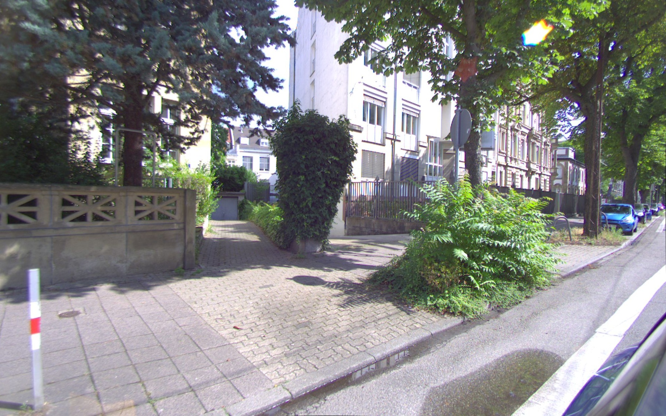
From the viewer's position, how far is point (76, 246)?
5.05 m

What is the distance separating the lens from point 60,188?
16.0ft

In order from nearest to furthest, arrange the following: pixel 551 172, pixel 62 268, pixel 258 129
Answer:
pixel 62 268
pixel 258 129
pixel 551 172

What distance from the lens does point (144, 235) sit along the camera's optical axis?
18.6 ft

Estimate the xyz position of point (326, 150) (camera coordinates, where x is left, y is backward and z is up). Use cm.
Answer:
(4, -769, 114)

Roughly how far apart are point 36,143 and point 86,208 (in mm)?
3250

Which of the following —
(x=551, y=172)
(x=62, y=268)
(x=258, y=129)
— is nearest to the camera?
(x=62, y=268)

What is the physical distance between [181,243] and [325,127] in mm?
3733

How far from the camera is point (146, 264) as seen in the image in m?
5.72

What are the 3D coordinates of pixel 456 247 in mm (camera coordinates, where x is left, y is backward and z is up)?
(-1929, -5189, -627)

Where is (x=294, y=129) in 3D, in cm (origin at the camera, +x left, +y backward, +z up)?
(76, -767, 161)

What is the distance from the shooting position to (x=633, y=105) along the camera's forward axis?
17.4 metres

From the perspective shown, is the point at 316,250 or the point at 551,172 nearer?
the point at 316,250

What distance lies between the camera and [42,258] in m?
4.75

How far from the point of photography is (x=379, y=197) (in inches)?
647

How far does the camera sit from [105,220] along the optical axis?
209 inches

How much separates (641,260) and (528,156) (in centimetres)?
3427

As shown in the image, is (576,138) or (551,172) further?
(551,172)

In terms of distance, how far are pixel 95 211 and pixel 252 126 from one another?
2.72 metres

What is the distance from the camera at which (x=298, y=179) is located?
24.7 feet

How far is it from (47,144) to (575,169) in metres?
67.9

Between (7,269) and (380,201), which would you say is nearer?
(7,269)

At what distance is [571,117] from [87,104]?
23141 millimetres
